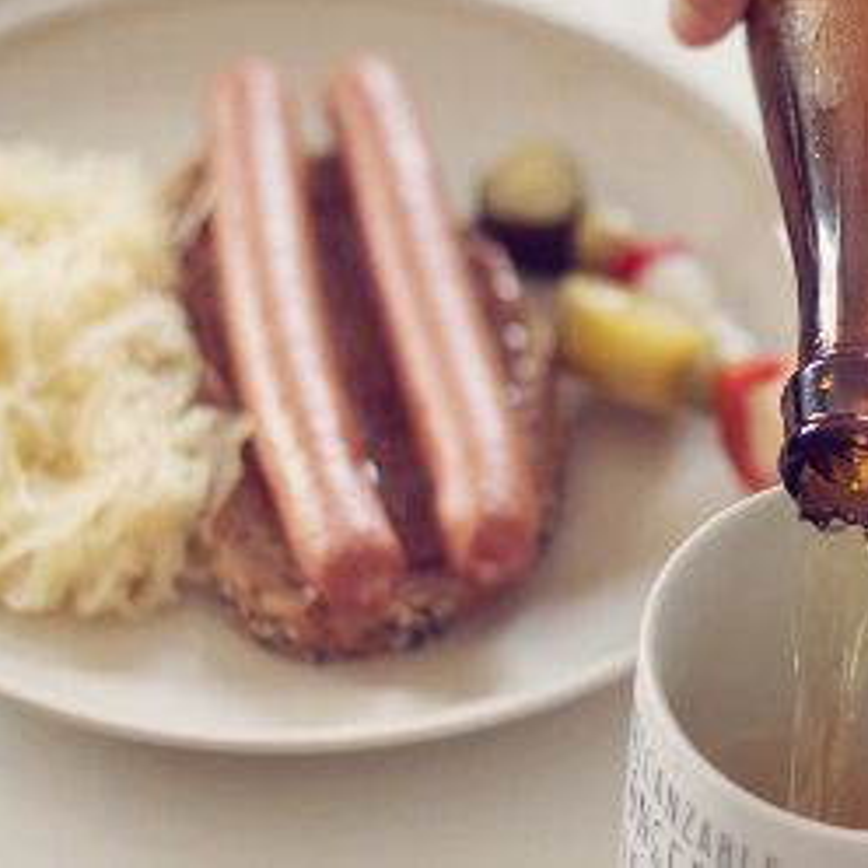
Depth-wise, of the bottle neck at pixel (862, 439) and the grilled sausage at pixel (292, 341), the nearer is the bottle neck.
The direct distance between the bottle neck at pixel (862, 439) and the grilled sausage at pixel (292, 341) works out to 25.5 centimeters.
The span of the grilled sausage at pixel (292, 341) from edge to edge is 2.4 centimeters.
